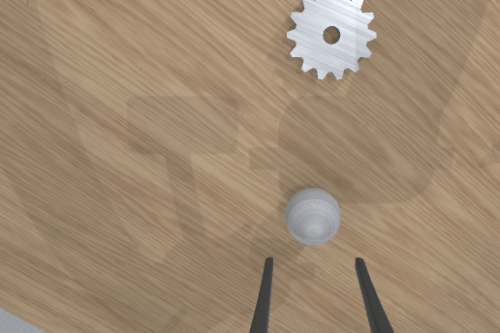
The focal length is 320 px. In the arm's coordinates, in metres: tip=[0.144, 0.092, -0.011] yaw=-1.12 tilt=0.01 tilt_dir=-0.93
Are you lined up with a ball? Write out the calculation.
Ball: at (312, 216)
Going straight down, the gripper lands at: (311, 231)
Gap right in the image: about 0.001 m
Gap up in the image: about 0.009 m
Image right, in the arm's axes = (cos(yaw), sin(yaw)) = (cos(-1.12), sin(-1.12)) = (0.436, -0.900)
Image up, in the arm's axes = (-sin(yaw), cos(yaw)) = (0.900, 0.436)
Move = gap right * image right + gap up * image up = 0.001 * (0.436, -0.900) + 0.009 * (0.900, 0.436) = (0.009, 0.003) m
New position = tip + move = (0.144, 0.092) + (0.009, 0.003) = (0.153, 0.095) m
Distance to move = sqrt(0.009^2 + 0.003^2) = 0.009 m
Lined up (within 0.02 m)? 0.009 < 0.02, so yes
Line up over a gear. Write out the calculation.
Gear: at (347, 33)
Going straight down, the gripper lands at: (311, 231)
Gap right in the image: about 0.020 m
Gap up in the image: about 0.112 m
Image right, in the arm's axes = (cos(yaw), sin(yaw)) = (cos(-1.12), sin(-1.12)) = (0.436, -0.900)
Image up, in the arm's axes = (-sin(yaw), cos(yaw)) = (0.900, 0.436)
Move = gap right * image right + gap up * image up = 0.020 * (0.436, -0.900) + 0.112 * (0.900, 0.436) = (0.110, 0.031) m
New position = tip + move = (0.144, 0.092) + (0.110, 0.031) = (0.254, 0.123) m
Distance to move = sqrt(0.110^2 + 0.031^2) = 0.114 m
Lined up before moving (within 0.02 m)? 0.114 >= 0.02, so no
